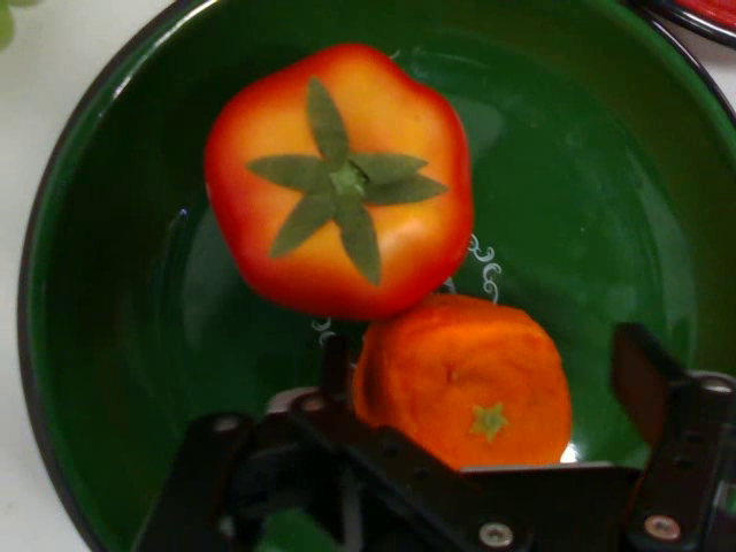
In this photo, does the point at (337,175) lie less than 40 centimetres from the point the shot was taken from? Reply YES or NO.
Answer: YES
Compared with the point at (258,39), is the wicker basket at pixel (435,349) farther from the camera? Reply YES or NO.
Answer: No wicker basket in view
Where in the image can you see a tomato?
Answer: (340,184)
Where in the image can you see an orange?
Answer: (465,380)
